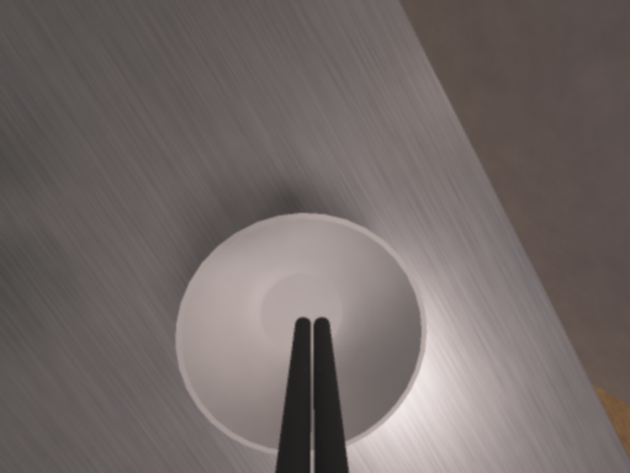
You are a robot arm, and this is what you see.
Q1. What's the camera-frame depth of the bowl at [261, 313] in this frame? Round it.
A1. Approx. 21 centimetres.

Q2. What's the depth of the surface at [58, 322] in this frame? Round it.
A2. Approx. 21 centimetres.

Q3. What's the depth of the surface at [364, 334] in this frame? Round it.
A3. Approx. 21 centimetres.

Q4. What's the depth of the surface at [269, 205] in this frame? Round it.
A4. Approx. 21 centimetres.

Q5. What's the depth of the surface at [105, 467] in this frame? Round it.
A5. Approx. 22 centimetres.

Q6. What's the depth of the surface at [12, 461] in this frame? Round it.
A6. Approx. 21 centimetres.

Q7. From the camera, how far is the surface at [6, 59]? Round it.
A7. Approx. 19 centimetres.

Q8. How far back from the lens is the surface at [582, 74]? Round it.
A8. Approx. 48 centimetres.

